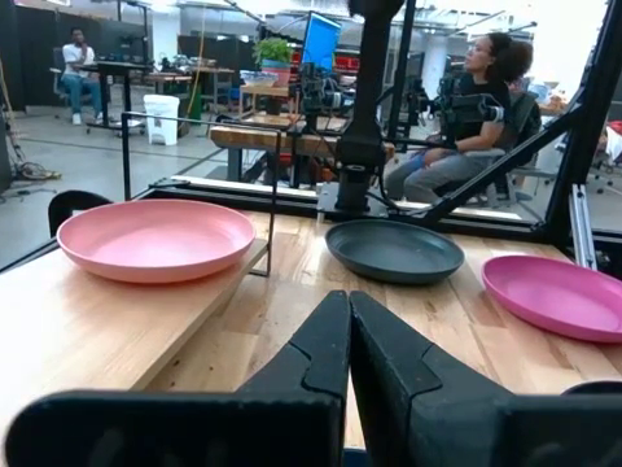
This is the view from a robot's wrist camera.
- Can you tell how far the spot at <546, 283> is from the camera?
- 58.0 centimetres
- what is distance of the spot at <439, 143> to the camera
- 188.7 centimetres
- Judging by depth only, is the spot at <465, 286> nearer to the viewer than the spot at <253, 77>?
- Yes
